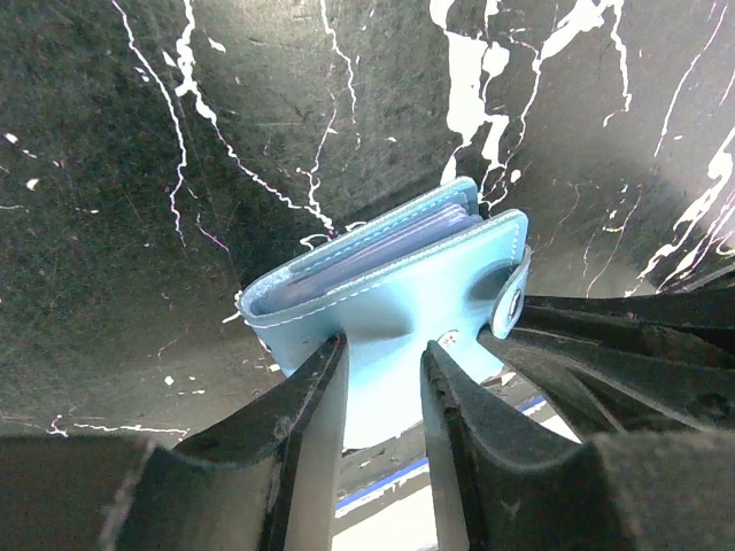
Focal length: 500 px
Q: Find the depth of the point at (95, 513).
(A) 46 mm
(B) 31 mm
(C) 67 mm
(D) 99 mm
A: B
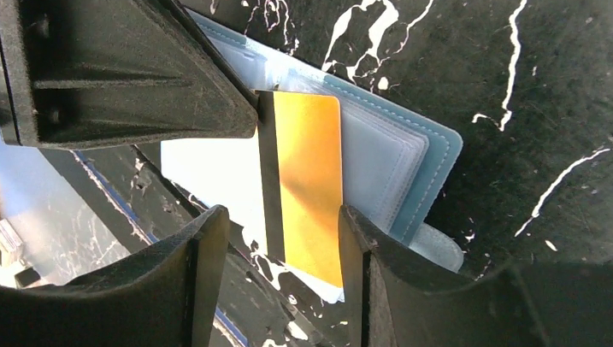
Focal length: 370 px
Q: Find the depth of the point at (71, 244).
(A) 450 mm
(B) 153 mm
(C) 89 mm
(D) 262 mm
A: A
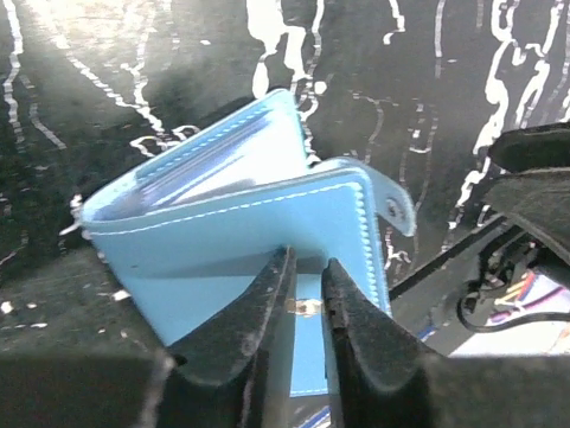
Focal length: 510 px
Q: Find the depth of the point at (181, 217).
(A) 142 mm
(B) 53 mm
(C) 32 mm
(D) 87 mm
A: A
